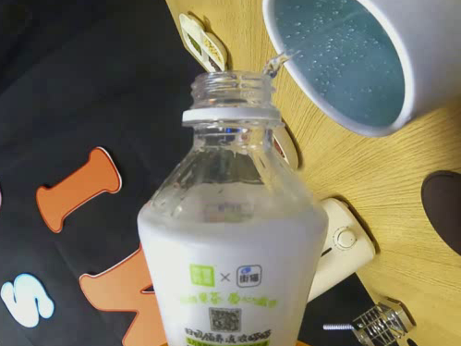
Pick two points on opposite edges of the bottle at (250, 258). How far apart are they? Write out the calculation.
Physical size ≈ 5.3 cm
Edges: (153, 281), (324, 242)
Apparent size = sqrt((324 - 153)^2 + (281 - 242)^2) = 175 px
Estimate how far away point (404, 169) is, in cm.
26.9
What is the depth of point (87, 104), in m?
0.799
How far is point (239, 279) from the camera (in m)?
0.077
